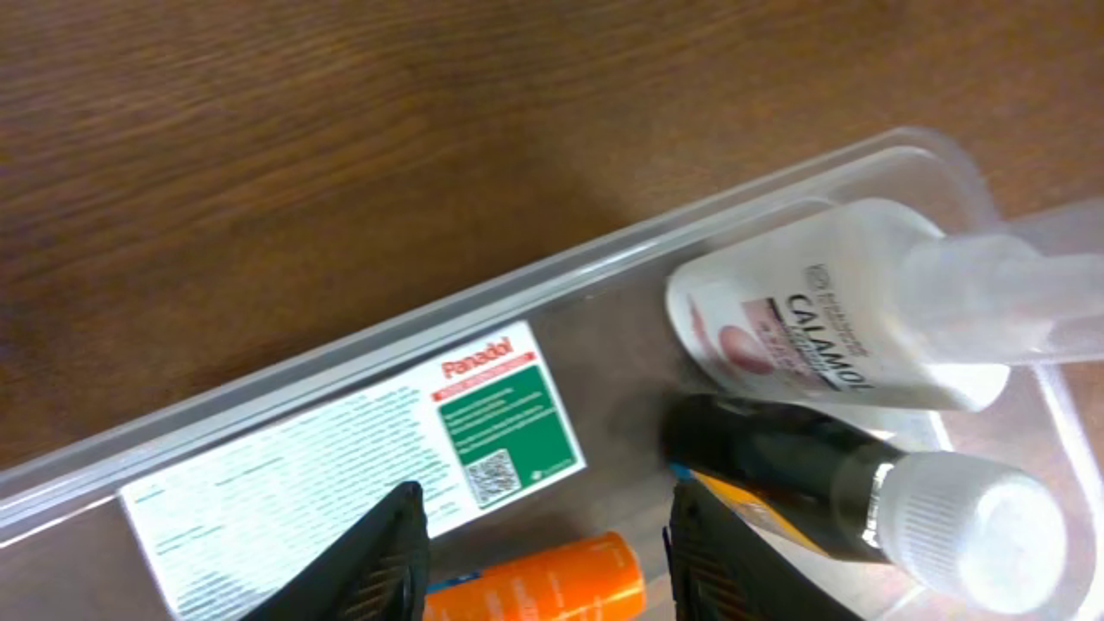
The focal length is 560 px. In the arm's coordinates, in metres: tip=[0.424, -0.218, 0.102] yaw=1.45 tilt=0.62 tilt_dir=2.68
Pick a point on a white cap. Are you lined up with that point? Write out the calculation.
White cap: pixel (972, 526)
Spot straight below the gripper: (488, 453)
Error right in the image ~ 0.086 m
Error up in the image ~ -0.007 m
Image right, in the arm's axes = (cos(yaw), sin(yaw)) = (cos(1.45), sin(1.45)) = (0.121, 0.993)
Image up, in the arm's axes = (-sin(yaw), cos(yaw)) = (-0.993, 0.121)
Move = error right * image right + error up * image up = 0.086 * (0.121, 0.993) + (-0.007) * (-0.993, 0.121) = (0.017, 0.085) m
New position = tip + move = (0.424, -0.218) + (0.017, 0.085) = (0.441, -0.133) m
Length of the move = sqrt(0.017**2 + 0.085**2) = 0.087 m
Lined up (within 0.02 m)? 0.087 >= 0.02, so no
